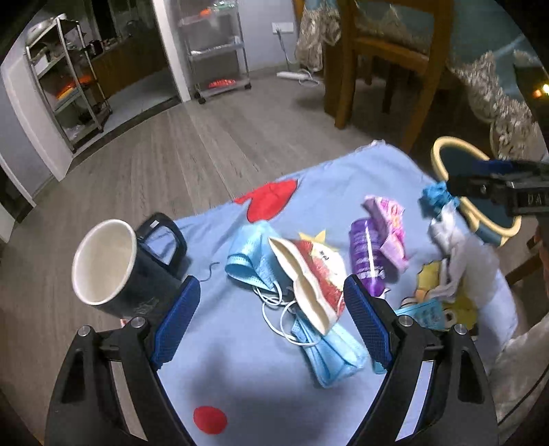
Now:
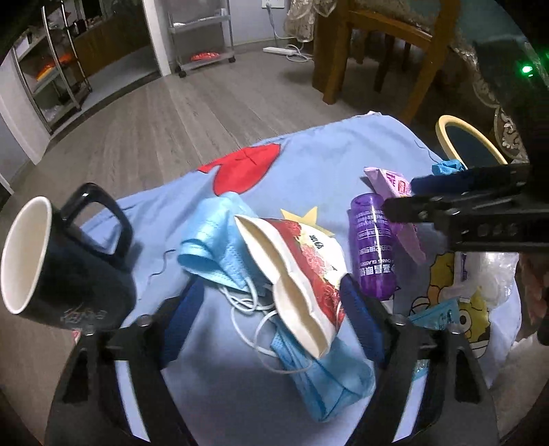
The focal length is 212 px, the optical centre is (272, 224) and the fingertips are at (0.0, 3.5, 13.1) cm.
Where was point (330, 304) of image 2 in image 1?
[333, 298]
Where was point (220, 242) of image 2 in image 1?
[256, 256]
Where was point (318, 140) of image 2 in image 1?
[327, 175]
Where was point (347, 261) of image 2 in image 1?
[347, 269]
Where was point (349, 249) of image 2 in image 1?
[348, 260]
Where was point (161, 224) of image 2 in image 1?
[208, 243]
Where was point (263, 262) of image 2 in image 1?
[287, 268]
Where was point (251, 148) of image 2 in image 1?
[274, 184]
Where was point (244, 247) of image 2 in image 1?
[273, 259]
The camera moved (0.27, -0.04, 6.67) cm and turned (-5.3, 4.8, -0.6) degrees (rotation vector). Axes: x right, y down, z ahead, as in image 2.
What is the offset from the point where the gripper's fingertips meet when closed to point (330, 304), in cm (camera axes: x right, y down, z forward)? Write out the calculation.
Same point in image 1: (333, 298)
Lens distortion: small
Corrected for the turn = (333, 298) rotated by (5.3, -4.8, 0.6) degrees = (312, 276)
Parallax in y = 276 − 304 = -28 px
Pixels from centre = 276 − 224 = 52 px
Depth = (focal length × move down − pixels from centre × move ahead) ÷ parallax = (212 × (-0.04) − 52 × 6.67) ÷ (-28) = (-8.48 − 346.84) ÷ (-28) = -355.32 ÷ (-28) = 12.7 cm
Right of the camera ≈ 3.8 cm
Down from the camera ≈ 5.2 cm
From the fingertips = (right, down, depth) − fingertips = (3.8, 5.2, 12.7) − (0.0, 3.5, 13.1) = (3.8, 1.7, -0.4) cm
Is that point where the fingertips would close? maybe
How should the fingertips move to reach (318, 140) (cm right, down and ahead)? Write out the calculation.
Same point in image 1: (327, 175)
Lens distortion: too large to triangulate
Depth by eye ≈ 23.8 cm
Right of the camera ≈ 5.7 cm
Down from the camera ≈ -10.2 cm
From the fingertips = (right, down, depth) − fingertips = (5.7, -10.2, 23.8) − (0.0, 3.5, 13.1) = (5.7, -13.7, 10.7) cm
Is that point where the fingertips would close? no
